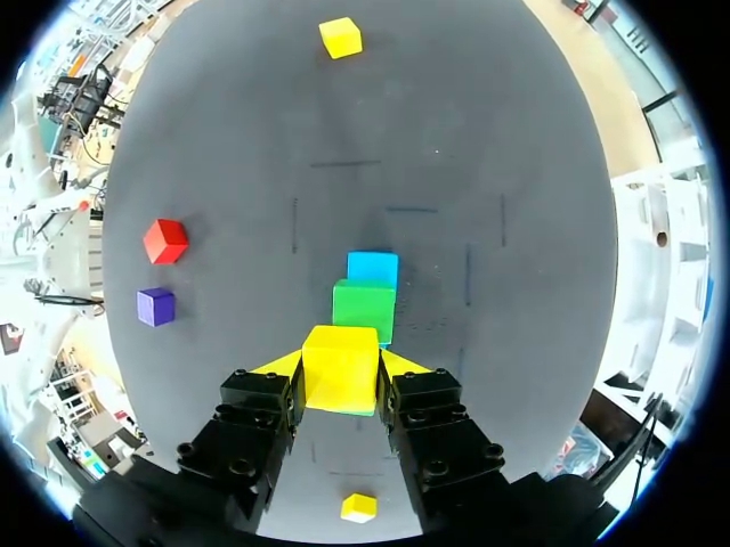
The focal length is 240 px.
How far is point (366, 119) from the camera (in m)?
0.166
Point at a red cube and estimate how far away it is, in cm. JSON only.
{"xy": [165, 239], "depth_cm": 16.2}
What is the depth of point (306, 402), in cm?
9.0
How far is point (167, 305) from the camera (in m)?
0.186
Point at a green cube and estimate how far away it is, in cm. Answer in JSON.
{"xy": [361, 302], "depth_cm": 11.5}
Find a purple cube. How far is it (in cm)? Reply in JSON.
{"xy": [155, 302], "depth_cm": 16.9}
